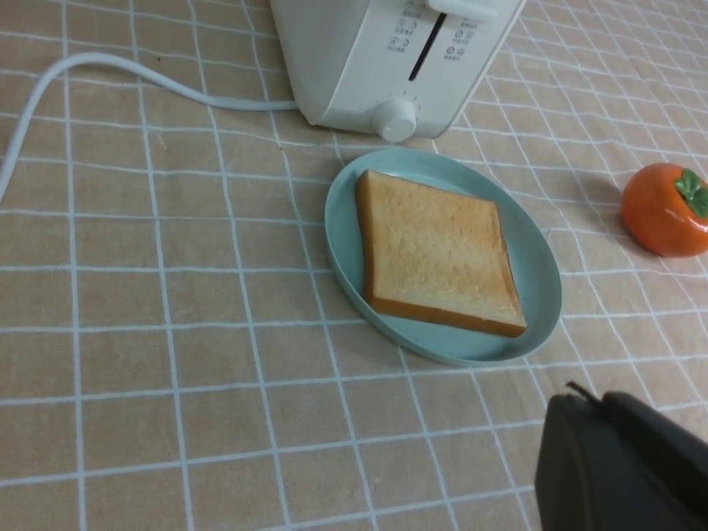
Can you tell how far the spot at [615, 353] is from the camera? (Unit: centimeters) About 52.5 centimetres.
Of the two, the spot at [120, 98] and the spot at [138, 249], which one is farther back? The spot at [120, 98].
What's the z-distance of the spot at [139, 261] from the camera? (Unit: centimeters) About 38.5 centimetres.
